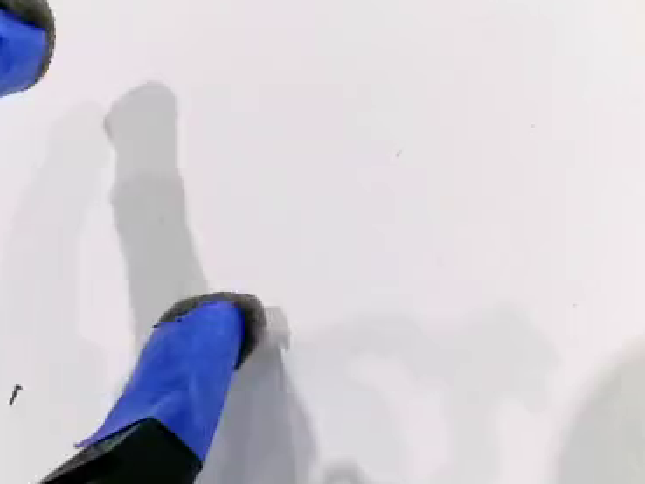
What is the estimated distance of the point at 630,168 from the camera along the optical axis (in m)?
0.131

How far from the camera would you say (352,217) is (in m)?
0.153

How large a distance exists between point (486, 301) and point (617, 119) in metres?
0.038

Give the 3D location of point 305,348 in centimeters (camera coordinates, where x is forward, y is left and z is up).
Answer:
(15.9, 0.4, -2.1)

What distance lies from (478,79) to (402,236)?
0.032m

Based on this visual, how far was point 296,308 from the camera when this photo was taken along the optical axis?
0.159m

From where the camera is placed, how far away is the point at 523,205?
0.139 meters

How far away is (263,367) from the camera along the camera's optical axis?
163 millimetres

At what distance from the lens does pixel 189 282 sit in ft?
0.560

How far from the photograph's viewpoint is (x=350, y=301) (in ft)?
0.505

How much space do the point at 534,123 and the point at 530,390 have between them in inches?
1.83

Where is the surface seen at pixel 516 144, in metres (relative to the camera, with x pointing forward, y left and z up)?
(0.139, -0.034, 0.017)

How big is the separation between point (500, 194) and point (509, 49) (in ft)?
0.083

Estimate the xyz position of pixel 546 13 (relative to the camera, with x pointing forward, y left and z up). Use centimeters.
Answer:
(13.6, -3.8, 3.9)

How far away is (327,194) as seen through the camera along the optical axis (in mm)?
155

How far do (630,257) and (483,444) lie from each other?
42 mm

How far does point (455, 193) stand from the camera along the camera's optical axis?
144mm

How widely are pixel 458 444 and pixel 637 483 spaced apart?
1.17 inches
